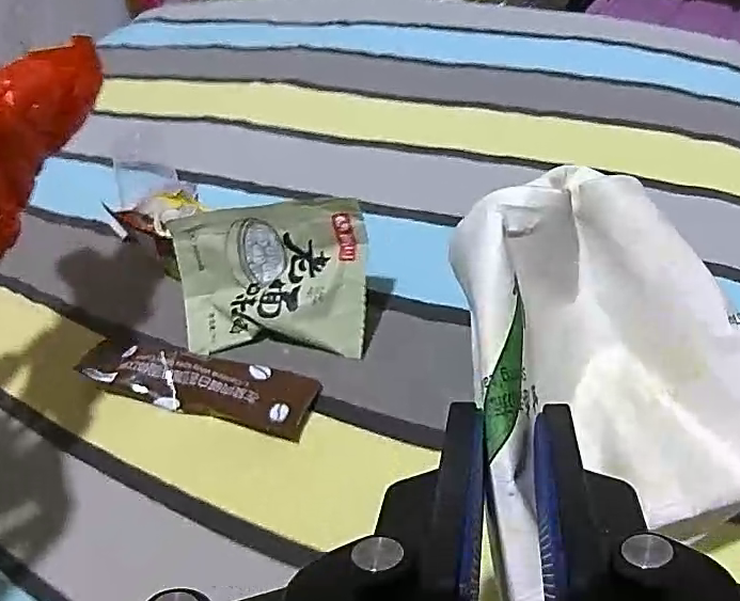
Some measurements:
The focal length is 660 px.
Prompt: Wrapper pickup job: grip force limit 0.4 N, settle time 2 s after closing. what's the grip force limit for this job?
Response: The grip force limit is 0.4 N.

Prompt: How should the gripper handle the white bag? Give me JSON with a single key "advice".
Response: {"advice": "Pinch it gently by a fold and lift slowly, since it's thin and crumples easily."}

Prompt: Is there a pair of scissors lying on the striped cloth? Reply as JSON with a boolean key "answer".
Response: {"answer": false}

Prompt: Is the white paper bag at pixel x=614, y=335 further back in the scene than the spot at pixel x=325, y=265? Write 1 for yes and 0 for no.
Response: 0

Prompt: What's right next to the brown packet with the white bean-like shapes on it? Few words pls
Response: the pale green packet

